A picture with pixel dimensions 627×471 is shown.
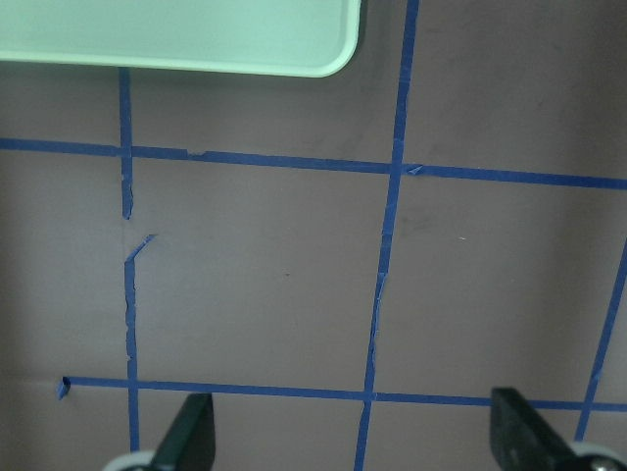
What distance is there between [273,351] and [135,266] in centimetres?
15.9

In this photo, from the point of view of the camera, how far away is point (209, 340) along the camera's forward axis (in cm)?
45.6

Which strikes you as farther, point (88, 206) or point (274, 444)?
point (274, 444)

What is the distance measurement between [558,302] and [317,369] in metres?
0.251

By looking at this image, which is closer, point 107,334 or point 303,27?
point 303,27

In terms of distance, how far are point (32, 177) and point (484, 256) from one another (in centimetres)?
42.6

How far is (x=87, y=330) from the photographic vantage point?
45.1cm

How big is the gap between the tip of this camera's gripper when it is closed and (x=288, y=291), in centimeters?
28.6

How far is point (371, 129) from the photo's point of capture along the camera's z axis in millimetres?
405

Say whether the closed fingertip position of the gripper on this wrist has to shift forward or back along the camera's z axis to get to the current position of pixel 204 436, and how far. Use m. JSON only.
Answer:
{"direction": "back", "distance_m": 0.027}

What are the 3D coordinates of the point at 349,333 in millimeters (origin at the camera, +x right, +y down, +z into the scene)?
(34, 96, 457)

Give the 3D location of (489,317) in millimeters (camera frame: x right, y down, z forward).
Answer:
(175, 80, 455)

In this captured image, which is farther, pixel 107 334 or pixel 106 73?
pixel 107 334

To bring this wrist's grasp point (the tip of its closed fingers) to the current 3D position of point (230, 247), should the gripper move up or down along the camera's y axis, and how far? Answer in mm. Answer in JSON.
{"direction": "up", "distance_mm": 48}

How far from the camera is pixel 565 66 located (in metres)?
0.393

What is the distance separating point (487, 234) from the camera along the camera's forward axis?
1.418ft

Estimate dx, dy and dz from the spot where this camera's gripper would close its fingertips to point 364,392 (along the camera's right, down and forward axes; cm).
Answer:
(4.0, 10.5, 31.5)

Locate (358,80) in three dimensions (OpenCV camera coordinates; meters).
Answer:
(0.037, -0.135, 0.394)

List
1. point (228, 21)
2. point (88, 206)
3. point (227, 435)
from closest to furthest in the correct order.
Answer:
point (228, 21), point (88, 206), point (227, 435)

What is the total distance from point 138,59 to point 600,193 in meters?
0.429

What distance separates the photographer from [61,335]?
1.482ft

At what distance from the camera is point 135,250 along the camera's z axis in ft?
1.412

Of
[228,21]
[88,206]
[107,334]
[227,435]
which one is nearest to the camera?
[228,21]

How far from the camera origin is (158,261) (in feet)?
1.422

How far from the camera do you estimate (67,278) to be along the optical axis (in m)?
0.436

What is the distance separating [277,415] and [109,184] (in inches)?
11.27

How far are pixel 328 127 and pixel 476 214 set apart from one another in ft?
0.527
